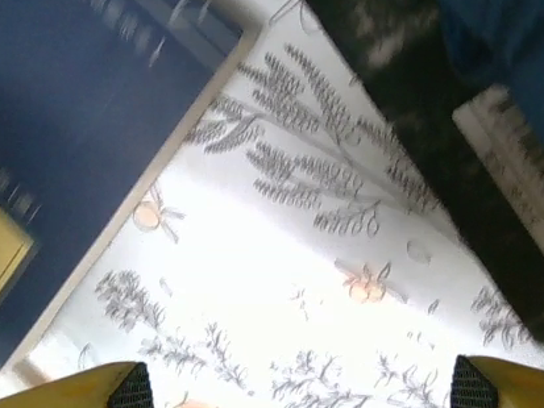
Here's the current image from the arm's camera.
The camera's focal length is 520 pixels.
depth from camera for pixel [207, 286]
Answer in a sentence. Pixel [207, 286] sits 14.7 centimetres from the camera.
From the viewpoint of this shot, is pixel [192, 258] under 6 centimetres away? No.
Which is farther away in this picture, pixel [369, 8] or pixel [166, 359]? Answer in a sentence. Given pixel [369, 8] and pixel [166, 359], the farther one from the lens is pixel [166, 359].
the depth at pixel [144, 109]? Answer in a sentence. The range from the camera to pixel [144, 109] is 13.2 centimetres.
What distance is pixel [220, 242] from the camera at? Answer in a sentence. The distance from the camera to pixel [220, 242] comes out to 14.2 centimetres.
How far do you reckon pixel [144, 109] is from pixel [207, 286]? Answer in a sentence. The Euclidean distance from pixel [144, 109] to pixel [207, 286] measures 5.2 centimetres.
